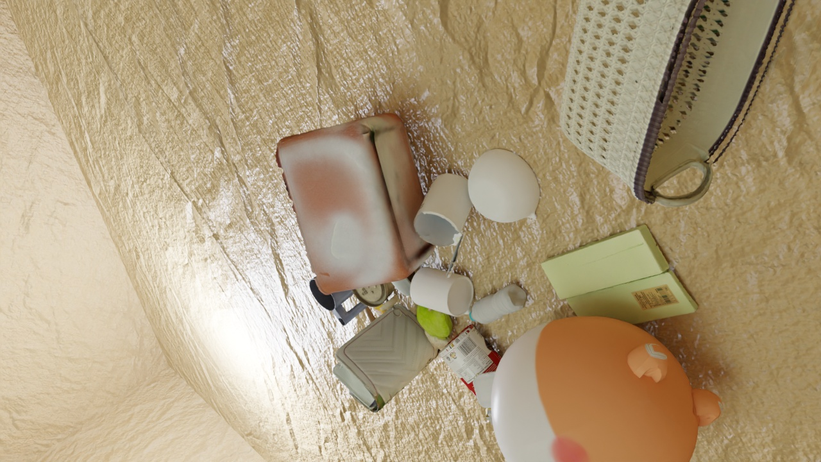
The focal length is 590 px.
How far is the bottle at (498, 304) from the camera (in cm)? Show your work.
Edges: (470, 318), (525, 291)
Actual span ≈ 10.6 cm
Span in pixels = √((525 − 470)² + (318 − 291)²) = 61 px
Distance from the camera = focal length × actual span ÷ span in pixels = 590 × 10.6 ÷ 61 = 102.5 cm
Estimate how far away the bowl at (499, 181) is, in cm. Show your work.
Edges: (503, 149), (503, 223)
Actual span ≈ 10.8 cm
Span in pixels = 223 − 149 = 74 px
Distance from the camera = focal length × actual span ÷ span in pixels = 590 × 10.8 ÷ 74 = 86.1 cm
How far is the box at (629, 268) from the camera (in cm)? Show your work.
Edges: (559, 299), (667, 260)
Actual span ≈ 16.0 cm
Span in pixels = √((667 − 559)² + (299 − 260)²) = 115 px
Distance from the camera = focal length × actual span ÷ span in pixels = 590 × 16.0 ÷ 115 = 82.1 cm
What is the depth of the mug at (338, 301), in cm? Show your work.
Edges: (312, 279), (354, 318)
Actual span ≈ 12.5 cm
Span in pixels = √((354 − 312)² + (318 − 279)²) = 57 px
Distance from the camera = focal length × actual span ÷ span in pixels = 590 × 12.5 ÷ 57 = 129.4 cm
